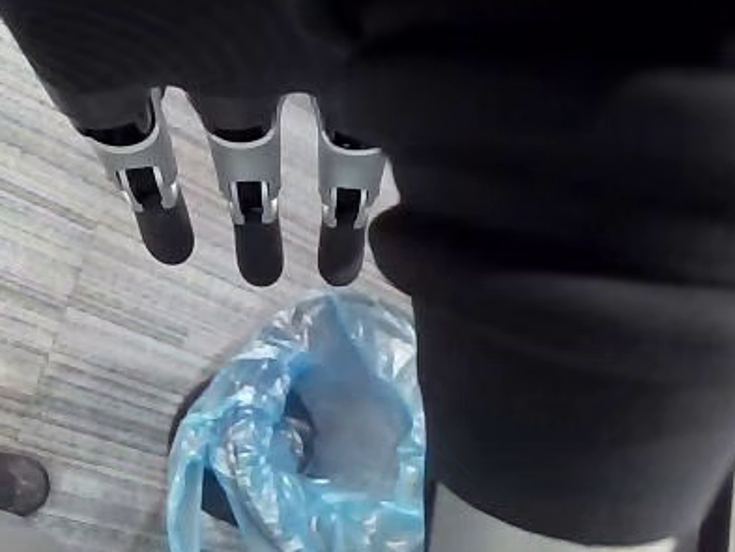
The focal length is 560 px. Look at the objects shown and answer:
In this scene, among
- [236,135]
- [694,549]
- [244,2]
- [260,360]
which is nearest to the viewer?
[244,2]

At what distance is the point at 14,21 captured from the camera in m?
0.078

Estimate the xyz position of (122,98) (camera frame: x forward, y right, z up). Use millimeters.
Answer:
(96, -40, 28)

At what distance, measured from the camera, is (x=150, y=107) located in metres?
0.115

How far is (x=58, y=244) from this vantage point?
22.70 inches

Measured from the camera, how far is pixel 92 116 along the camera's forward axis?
106 mm

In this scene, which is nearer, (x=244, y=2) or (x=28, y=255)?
(x=244, y=2)

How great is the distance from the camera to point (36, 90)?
23.83 inches

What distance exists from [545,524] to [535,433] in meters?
0.017

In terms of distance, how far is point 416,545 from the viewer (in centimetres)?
42.5

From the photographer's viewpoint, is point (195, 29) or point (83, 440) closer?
point (195, 29)

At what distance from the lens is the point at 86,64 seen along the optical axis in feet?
0.265

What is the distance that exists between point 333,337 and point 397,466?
0.124 metres

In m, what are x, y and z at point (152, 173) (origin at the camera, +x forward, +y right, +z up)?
(0.150, -0.055, 0.026)

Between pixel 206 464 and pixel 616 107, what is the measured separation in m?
0.380

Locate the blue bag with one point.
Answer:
[305,459]

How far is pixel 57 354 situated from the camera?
54.9cm

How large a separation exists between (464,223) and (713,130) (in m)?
0.024
